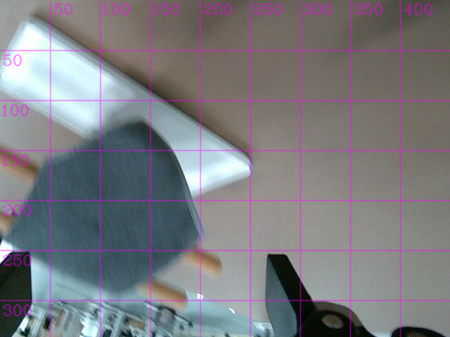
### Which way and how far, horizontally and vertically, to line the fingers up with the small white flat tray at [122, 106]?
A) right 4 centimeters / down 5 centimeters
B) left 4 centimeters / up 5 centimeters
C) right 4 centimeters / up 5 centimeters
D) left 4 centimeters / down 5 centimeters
B)

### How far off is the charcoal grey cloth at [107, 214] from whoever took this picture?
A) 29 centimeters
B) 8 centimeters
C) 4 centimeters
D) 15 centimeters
A)

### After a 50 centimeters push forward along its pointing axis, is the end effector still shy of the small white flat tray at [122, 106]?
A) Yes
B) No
B)

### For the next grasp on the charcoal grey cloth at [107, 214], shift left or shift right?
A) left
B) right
A)

